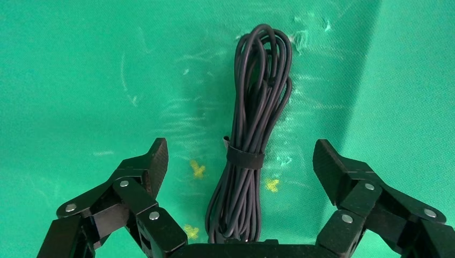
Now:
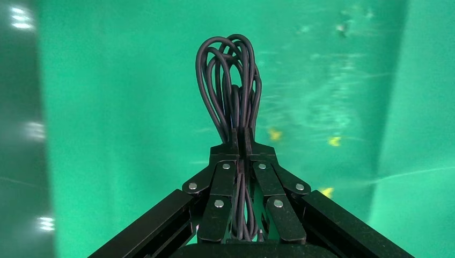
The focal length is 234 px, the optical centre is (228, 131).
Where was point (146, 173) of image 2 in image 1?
[16, 205]
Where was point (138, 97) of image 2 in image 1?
[7, 95]
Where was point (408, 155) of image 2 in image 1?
hidden
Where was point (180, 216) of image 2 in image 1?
on the gripper
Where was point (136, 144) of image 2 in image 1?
[1, 164]
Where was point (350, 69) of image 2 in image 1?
[298, 95]
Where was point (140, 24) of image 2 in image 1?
out of view
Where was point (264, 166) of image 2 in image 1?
on the gripper
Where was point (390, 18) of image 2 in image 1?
[352, 36]
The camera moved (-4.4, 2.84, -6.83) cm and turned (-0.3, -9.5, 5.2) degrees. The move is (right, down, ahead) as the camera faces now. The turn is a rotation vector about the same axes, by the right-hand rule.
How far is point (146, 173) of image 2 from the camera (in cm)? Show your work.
Same point in image 1: (16, 205)
Lens distortion: small
Corrected for the turn = (16, 205) rotated by (0.3, 9.5, -5.2) degrees = (84, 210)
Shift in x = 84 - 146 = -62 px
Pixels from centre = 84 - 228 = -144 px
Depth = (focal length · move right - pixels from centre · move ahead) / shift = (234 · (-4.4) - (-144) · (-6.83)) / (-62) = (-1029.6 - 983.52) / (-62) = -2013.12 / (-62) = 32.5 cm
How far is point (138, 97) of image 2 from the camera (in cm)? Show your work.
Same point in image 1: (7, 95)
Lens distortion: small
Corrected for the turn = (7, 95) rotated by (0.3, 9.5, -5.2) degrees = (69, 114)
Shift in x = 69 - 138 = -69 px
Pixels from centre = 69 - 228 = -159 px
Depth = (focal length · move right - pixels from centre · move ahead) / shift = (234 · (-4.4) - (-159) · (-6.83)) / (-69) = (-1029.6 - 1085.97) / (-69) = -2115.57 / (-69) = 30.7 cm
